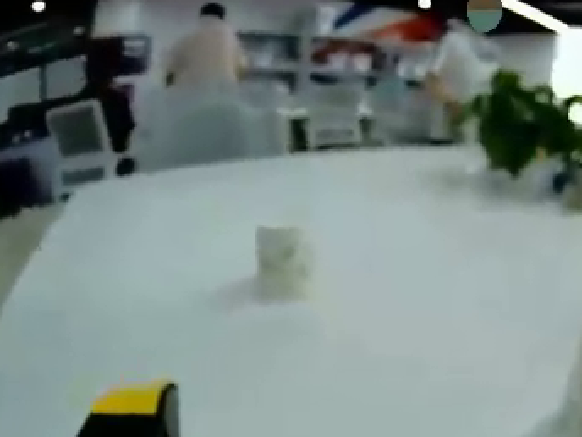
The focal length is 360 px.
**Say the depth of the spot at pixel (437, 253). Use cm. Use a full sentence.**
The spot at pixel (437, 253) has a depth from the camera of 48.2 centimetres.

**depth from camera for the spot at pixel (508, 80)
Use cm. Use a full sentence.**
The spot at pixel (508, 80) has a depth from the camera of 75.1 centimetres.

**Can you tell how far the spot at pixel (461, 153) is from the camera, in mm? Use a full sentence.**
The spot at pixel (461, 153) lies at roughly 1264 millimetres from the camera.

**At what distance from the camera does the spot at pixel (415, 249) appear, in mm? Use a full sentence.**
Along the camera's viewing axis, the spot at pixel (415, 249) is 495 millimetres out.

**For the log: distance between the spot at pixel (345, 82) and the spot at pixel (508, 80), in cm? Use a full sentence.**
A string stretched from the spot at pixel (345, 82) to the spot at pixel (508, 80) would measure 494.2 centimetres.

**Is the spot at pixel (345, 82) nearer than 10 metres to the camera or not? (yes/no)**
yes

